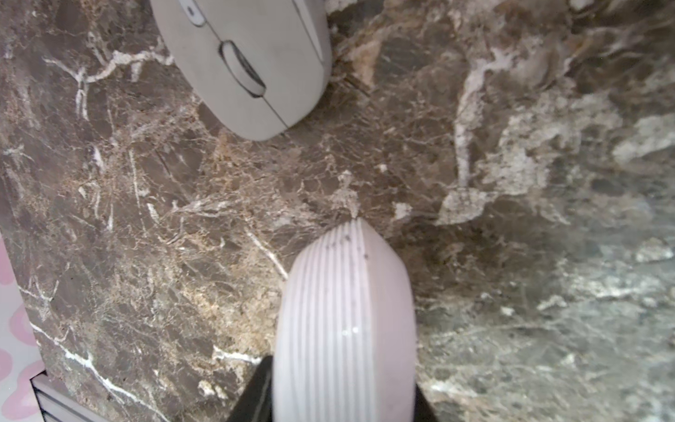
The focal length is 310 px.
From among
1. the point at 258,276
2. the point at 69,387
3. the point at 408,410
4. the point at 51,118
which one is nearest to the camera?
the point at 408,410

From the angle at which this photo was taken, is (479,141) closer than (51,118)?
Yes

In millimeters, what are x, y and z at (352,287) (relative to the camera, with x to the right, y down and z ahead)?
(3, 16, 72)

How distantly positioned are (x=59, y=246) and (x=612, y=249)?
364mm

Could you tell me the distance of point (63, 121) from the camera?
0.214 metres

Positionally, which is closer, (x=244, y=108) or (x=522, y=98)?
(x=522, y=98)

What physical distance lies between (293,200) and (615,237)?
0.113m

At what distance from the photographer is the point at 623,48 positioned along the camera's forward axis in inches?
3.20

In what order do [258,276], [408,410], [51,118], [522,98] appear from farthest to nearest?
[51,118], [258,276], [522,98], [408,410]

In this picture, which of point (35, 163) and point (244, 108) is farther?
point (35, 163)

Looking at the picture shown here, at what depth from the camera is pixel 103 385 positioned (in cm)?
29.1

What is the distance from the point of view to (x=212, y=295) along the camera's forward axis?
18.5 cm

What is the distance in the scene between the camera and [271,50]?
3.80 inches

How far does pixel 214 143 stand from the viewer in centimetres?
15.5

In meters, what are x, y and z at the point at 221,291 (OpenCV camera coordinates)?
(-0.067, 0.043, 0.181)

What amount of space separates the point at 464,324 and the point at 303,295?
2.97 inches

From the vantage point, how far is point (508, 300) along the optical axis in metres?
0.111

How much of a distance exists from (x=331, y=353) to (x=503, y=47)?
9.4 centimetres

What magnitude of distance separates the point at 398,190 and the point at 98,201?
0.713 feet

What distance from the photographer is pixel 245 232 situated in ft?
0.527

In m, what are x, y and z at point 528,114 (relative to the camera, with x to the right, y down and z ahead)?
(0.058, -0.028, 0.094)

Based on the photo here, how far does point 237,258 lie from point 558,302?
142mm

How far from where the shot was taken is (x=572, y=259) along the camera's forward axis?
3.92 inches
